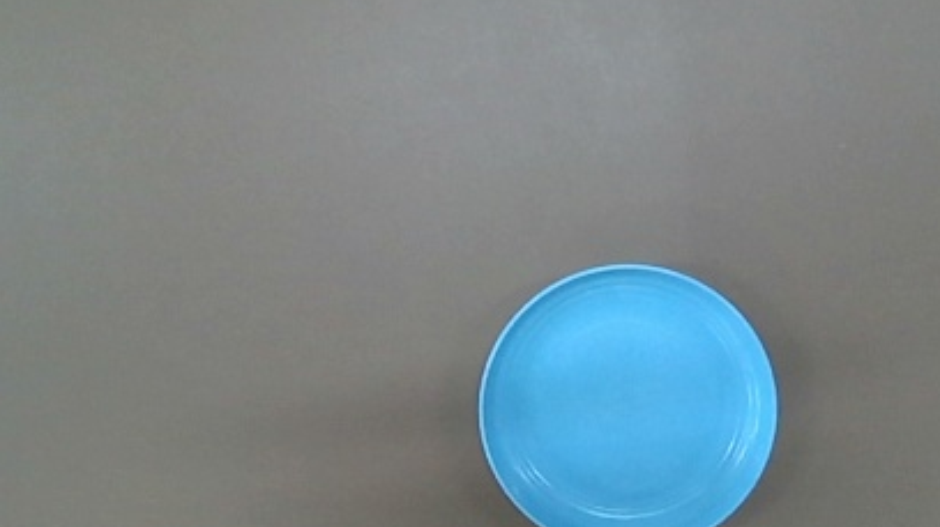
Input: Do you know how wide the blue plate @ (630,406) is?
Output: 19.7 centimetres
Input: Compute the depth of the blue plate @ (630,406) in camera coordinates.
Output: 61.2 centimetres
